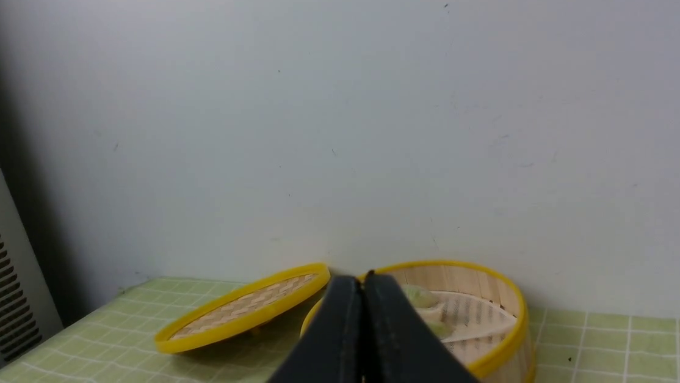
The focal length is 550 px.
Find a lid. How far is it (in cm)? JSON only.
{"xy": [235, 305], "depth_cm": 90.3}
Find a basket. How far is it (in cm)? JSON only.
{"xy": [477, 308], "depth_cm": 69.9}
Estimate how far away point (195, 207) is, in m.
1.00
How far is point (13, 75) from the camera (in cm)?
114.0
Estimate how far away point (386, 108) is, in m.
0.74
